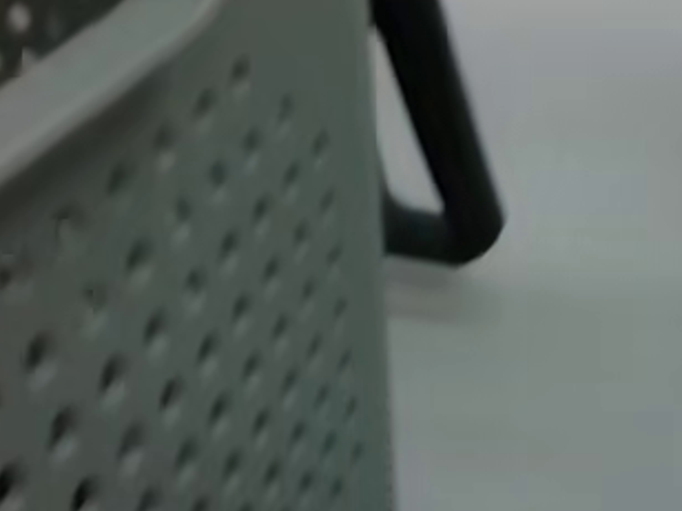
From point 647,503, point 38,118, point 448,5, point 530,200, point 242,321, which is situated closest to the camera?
point 38,118

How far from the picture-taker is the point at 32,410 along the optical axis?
14.2 cm

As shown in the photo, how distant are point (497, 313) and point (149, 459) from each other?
21.7cm

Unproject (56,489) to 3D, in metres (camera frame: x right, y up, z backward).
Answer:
(-0.031, -0.026, -0.148)

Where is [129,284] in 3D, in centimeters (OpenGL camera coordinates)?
(-2.4, -0.3, -15.7)

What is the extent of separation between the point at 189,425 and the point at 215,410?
0.01 m

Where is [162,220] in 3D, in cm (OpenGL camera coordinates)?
(-2.1, 0.4, -16.2)

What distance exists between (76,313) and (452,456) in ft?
0.61

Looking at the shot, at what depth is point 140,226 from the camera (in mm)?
158

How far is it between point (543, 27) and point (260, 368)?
0.37 m

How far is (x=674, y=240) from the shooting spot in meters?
0.40

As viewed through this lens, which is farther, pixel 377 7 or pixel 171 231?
pixel 377 7

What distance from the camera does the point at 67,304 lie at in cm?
14.6

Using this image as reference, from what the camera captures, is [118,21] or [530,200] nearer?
[118,21]

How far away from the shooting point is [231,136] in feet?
0.58

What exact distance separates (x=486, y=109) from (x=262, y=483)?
0.996 ft

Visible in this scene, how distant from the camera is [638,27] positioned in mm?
531

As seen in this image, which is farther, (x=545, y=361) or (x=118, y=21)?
(x=545, y=361)

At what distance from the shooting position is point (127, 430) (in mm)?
161

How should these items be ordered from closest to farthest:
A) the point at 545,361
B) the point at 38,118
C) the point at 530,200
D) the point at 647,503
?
the point at 38,118 → the point at 647,503 → the point at 545,361 → the point at 530,200

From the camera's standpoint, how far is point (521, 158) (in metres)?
0.45

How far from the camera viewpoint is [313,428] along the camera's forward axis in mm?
214

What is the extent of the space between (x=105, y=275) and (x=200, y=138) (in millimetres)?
25
